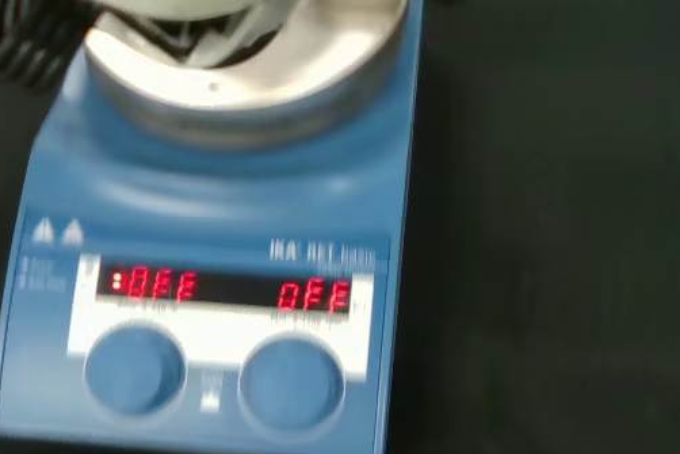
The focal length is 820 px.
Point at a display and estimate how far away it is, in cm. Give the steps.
Position in the image: (121, 281)
Edges: (99, 279), (349, 297)
Apparent size = √((349 − 99)² + (297 − 279)²) = 251 px
Physical size ≈ 10.3 cm
Distance from the camera = focal length × physical size / apparent size = 820 × 10.3 / 251 = 33.6 cm
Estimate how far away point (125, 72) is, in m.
0.343
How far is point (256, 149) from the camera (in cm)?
35.1
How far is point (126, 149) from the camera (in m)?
0.359
